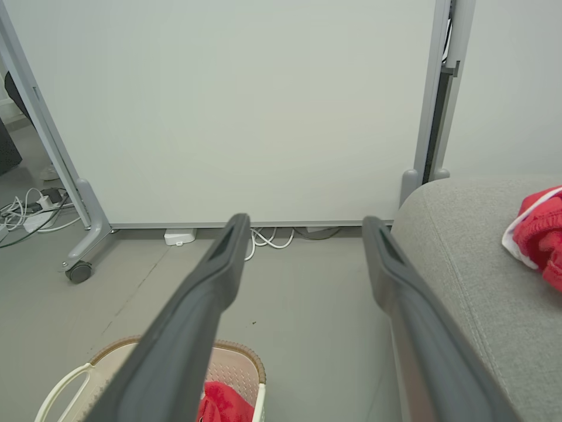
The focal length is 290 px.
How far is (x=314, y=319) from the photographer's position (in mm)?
664

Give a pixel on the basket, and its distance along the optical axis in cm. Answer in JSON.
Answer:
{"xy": [240, 358], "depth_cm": 45.7}

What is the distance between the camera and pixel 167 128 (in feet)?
2.496

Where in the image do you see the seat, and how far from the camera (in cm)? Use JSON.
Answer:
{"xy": [462, 282], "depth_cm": 28.2}

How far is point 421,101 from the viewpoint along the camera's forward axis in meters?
0.632

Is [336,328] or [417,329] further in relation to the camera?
[336,328]

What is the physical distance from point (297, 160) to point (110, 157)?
524 mm

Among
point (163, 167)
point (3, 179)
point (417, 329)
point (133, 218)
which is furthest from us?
point (3, 179)

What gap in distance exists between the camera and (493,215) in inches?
13.31

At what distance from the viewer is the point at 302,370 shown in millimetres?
567

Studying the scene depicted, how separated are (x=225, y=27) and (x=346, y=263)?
25.54 inches

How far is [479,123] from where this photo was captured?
2.077ft

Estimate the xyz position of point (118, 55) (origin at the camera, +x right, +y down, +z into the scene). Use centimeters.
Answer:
(-37.6, -36.1, 68.0)

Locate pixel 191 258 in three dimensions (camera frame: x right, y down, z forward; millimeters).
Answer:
(-273, 145, 897)

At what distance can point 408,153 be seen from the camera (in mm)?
703

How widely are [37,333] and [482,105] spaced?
3.917 ft

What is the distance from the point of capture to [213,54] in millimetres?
647

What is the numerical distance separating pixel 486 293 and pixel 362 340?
399 millimetres

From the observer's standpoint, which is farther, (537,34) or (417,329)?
(537,34)
